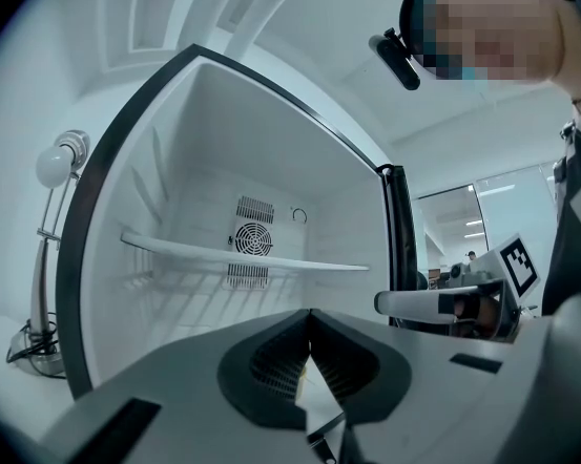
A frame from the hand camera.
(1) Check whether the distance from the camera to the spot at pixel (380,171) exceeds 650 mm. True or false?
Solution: false
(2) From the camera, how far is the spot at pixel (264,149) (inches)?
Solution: 10.4 in
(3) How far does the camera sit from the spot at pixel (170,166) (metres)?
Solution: 0.183 m
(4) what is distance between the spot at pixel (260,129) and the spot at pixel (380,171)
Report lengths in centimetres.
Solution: 26.7 cm
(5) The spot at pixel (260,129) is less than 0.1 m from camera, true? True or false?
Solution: false
